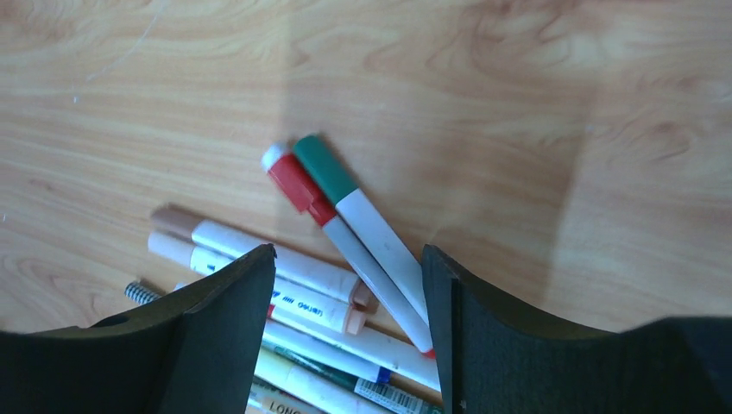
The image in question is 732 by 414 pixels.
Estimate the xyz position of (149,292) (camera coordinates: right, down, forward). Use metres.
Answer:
(-0.125, 0.052, 0.216)

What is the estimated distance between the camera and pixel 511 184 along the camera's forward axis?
134 mm

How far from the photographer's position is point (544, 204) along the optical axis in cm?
13.2

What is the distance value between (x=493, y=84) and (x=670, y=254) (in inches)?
3.19

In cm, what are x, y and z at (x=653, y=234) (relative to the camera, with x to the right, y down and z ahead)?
(9.6, 1.0, 12.1)

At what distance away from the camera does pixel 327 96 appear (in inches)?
6.02

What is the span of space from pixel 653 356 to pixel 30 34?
0.987 ft

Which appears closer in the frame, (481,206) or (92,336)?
(92,336)

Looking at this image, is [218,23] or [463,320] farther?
[218,23]

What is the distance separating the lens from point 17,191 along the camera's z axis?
0.247m

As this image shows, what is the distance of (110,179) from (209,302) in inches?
6.67

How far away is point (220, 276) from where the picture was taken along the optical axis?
0.347 ft

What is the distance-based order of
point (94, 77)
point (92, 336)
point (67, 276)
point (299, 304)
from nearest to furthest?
1. point (92, 336)
2. point (299, 304)
3. point (94, 77)
4. point (67, 276)

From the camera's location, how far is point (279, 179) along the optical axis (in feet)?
0.524

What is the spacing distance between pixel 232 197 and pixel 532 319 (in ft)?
0.483

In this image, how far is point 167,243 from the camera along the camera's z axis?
0.201 meters

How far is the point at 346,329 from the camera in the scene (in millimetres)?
160
